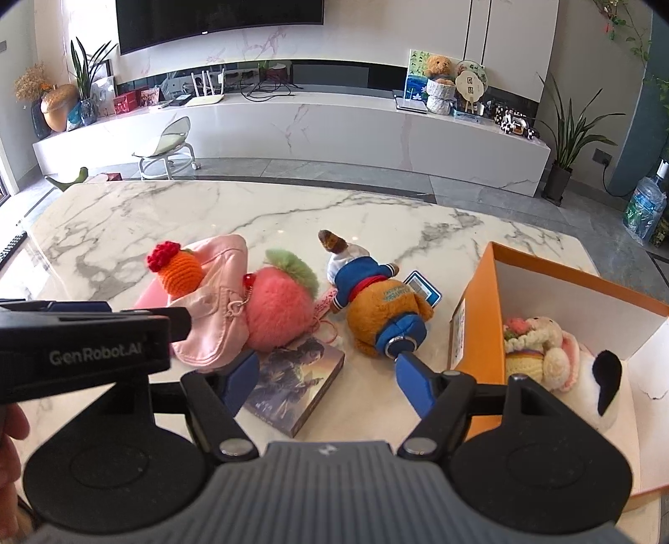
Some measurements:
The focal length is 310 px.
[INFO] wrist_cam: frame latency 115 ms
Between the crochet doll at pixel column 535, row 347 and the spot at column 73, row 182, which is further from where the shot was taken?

the spot at column 73, row 182

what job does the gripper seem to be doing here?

probably putting plush toys into a box

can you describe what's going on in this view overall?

a gripper is reaching over a pale veined table with some plush toys, a pink pouch and a dark illustrated box on it. an open orange box on the right already has soft items inside. behind the table there's a long white cabinet with decorations and a tv above it.

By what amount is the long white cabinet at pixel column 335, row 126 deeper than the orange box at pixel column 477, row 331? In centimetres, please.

The long white cabinet at pixel column 335, row 126 is 109.8 centimeters farther back.

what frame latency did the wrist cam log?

the log shows a frame latency of 115 ms.

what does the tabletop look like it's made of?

it looks like white marble or a similar stone with grey veins.

